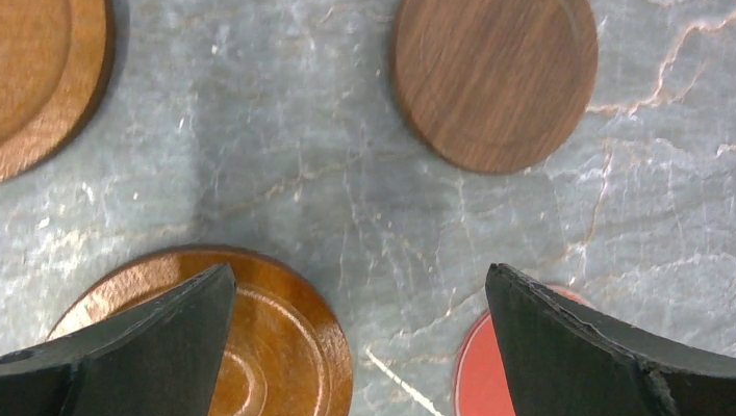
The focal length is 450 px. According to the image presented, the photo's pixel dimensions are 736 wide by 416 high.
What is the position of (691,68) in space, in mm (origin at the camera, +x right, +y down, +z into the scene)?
(150, -65, 210)

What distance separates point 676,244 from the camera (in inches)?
8.80

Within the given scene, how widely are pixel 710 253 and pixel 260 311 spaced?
0.227 m

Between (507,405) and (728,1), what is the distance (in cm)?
21.3

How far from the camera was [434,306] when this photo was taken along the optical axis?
0.624 ft

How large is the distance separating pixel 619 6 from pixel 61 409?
23.2 centimetres

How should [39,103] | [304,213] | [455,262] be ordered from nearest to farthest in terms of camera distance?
[39,103]
[304,213]
[455,262]

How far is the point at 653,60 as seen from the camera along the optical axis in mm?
204

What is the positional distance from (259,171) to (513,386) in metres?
0.109

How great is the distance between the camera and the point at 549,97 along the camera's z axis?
0.185m

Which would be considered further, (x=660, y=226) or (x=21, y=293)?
(x=660, y=226)

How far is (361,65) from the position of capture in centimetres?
16.8

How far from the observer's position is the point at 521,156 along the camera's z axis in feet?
0.604

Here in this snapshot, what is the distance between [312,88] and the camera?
164mm

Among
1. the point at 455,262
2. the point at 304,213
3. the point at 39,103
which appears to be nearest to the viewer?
the point at 39,103

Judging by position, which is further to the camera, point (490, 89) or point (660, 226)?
point (660, 226)

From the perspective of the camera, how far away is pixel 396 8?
0.168m

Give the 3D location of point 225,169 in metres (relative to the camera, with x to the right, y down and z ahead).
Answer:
(-0.050, -0.014, 0.159)

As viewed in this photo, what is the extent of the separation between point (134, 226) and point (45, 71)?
5.3cm

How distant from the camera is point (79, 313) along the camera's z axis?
0.146m

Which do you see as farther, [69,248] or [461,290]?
[461,290]

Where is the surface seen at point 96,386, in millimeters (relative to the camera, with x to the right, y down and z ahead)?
(-45, 29, 72)

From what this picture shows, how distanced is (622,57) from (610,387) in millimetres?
172
